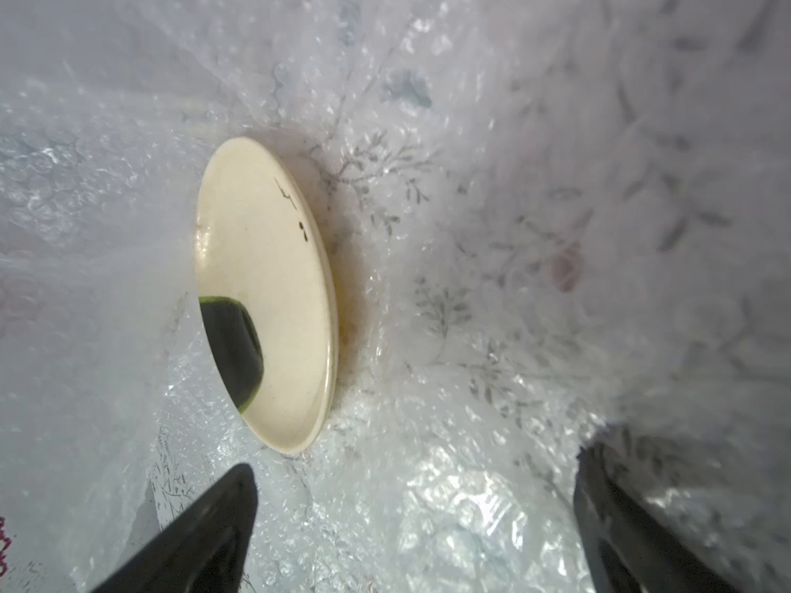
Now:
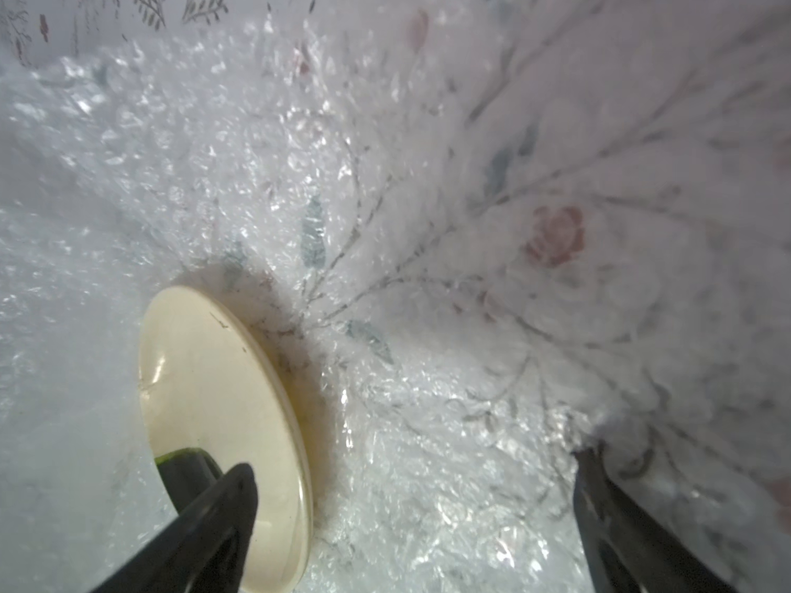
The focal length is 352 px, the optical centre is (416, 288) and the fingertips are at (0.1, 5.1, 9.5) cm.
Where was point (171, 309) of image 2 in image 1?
[237, 159]
